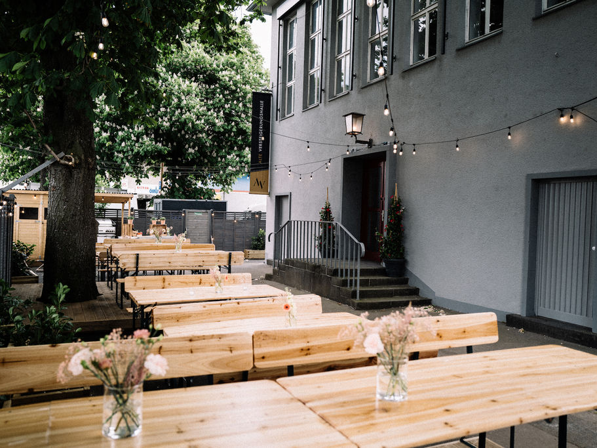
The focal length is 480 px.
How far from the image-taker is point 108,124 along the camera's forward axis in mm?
19230

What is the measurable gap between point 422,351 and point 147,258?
5018 mm

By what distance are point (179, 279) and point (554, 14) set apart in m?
5.87

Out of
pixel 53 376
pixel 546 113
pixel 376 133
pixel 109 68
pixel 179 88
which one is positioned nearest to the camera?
pixel 53 376

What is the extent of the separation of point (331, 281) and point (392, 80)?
4046 mm

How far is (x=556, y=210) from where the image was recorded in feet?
21.1

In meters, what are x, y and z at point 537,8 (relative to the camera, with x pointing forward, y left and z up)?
(6.53, -3.23, 2.91)

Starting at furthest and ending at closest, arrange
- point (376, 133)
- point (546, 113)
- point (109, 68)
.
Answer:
1. point (376, 133)
2. point (546, 113)
3. point (109, 68)

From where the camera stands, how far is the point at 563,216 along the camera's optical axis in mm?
6338

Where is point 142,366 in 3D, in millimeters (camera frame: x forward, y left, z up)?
(1582, 520, -476)

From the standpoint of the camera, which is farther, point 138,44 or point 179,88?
point 179,88

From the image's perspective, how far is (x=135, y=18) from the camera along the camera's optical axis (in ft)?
16.3

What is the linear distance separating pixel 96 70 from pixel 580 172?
573 centimetres

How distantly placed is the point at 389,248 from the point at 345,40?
519 centimetres

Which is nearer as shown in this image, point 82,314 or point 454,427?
point 454,427

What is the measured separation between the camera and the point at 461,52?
25.4 ft

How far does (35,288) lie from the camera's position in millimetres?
7421

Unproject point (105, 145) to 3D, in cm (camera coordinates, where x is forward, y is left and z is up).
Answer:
(1952, 796, 321)

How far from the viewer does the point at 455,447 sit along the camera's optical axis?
2937 millimetres

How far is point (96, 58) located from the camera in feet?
16.6

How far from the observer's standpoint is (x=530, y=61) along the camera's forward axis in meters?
6.62

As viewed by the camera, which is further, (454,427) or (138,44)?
(138,44)

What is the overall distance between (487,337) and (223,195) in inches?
1084
